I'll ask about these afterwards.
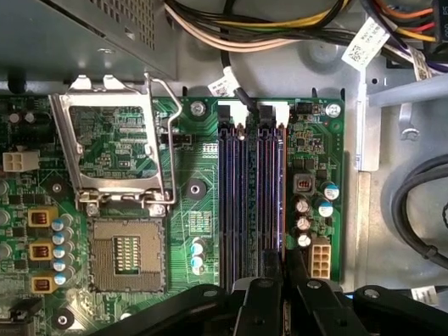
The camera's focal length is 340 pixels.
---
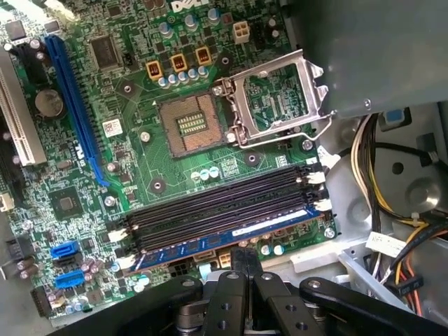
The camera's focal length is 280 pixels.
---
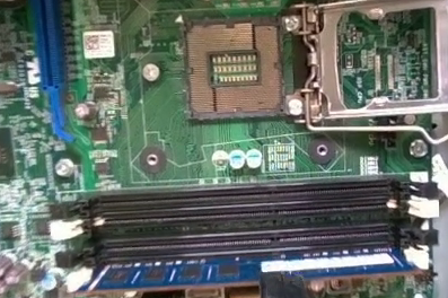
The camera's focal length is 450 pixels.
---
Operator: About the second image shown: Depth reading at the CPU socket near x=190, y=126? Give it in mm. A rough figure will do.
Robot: approx. 208 millimetres
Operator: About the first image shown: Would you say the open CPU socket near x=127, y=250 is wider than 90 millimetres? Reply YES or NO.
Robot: NO
